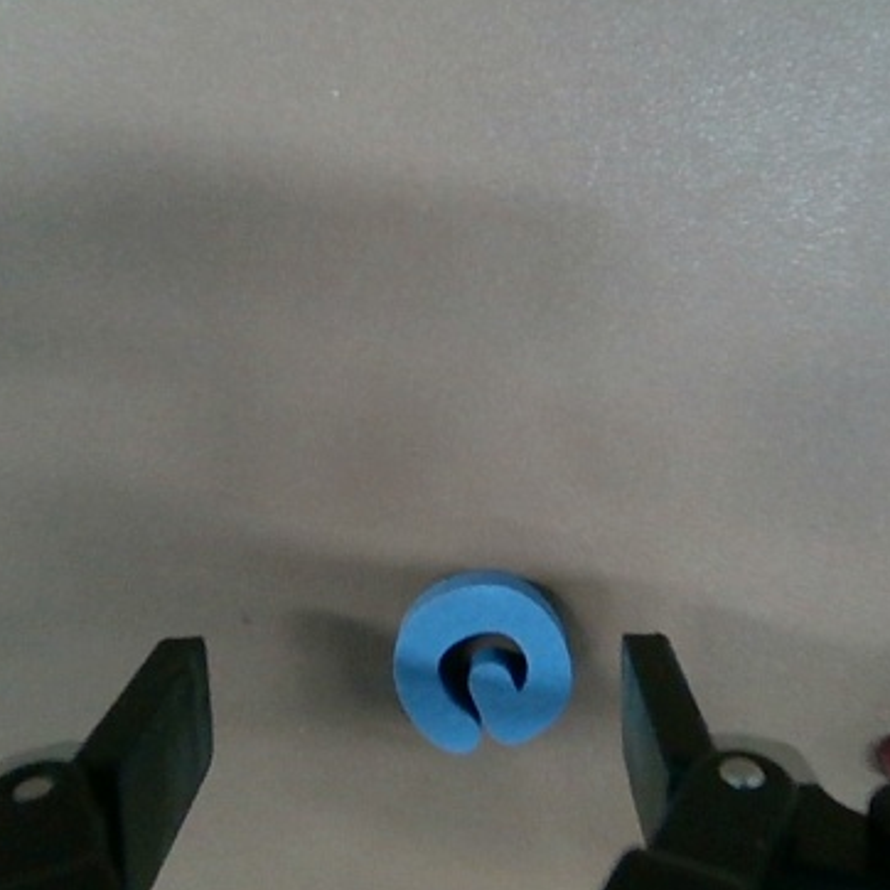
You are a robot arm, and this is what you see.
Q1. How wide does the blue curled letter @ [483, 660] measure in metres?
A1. About 0.031 m across.

